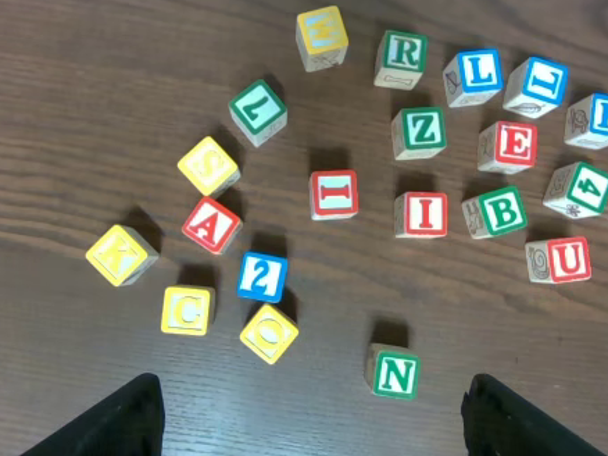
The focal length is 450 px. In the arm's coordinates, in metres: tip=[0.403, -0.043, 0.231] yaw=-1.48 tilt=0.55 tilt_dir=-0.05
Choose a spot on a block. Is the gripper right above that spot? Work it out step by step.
Block: pixel (120, 255)
Where the gripper would land: (280, 317)
Gap right in the image: about -0.106 m
Gap up in the image: about 0.040 m
Image right, in the arm's axes = (cos(yaw), sin(yaw)) = (cos(-1.48), sin(-1.48)) = (0.091, -0.996)
Image up, in the arm's axes = (-sin(yaw), cos(yaw)) = (0.996, 0.091)
Move = gap right * image right + gap up * image up = -0.106 * (0.091, -0.996) + 0.040 * (0.996, 0.091) = (0.030, 0.109) m
Goal = tip + move = (0.403, -0.043) + (0.030, 0.109) = (0.433, 0.066) m
Distance to move = sqrt(0.030^2 + 0.109^2) = 0.113 m
Lined up (within 0.02 m)? 0.113 >= 0.02, so no
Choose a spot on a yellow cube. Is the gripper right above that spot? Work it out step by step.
Yellow cube: pixel (268, 335)
Where the gripper would land: (280, 317)
Gap right in the image: about -0.007 m
Gap up in the image: about -0.012 m
Image right, in the arm's axes = (cos(yaw), sin(yaw)) = (cos(-1.48), sin(-1.48)) = (0.091, -0.996)
Image up, in the arm's axes = (-sin(yaw), cos(yaw)) = (0.996, 0.091)
Move = gap right * image right + gap up * image up = -0.007 * (0.091, -0.996) + (-0.012) * (0.996, 0.091) = (-0.013, 0.006) m
Goal = tip + move = (0.403, -0.043) + (-0.013, 0.006) = (0.390, -0.037) m
Distance to move = sqrt((-0.013)^2 + 0.006^2) = 0.014 m
Lined up (within 0.02 m)? 0.014 < 0.02, so yes
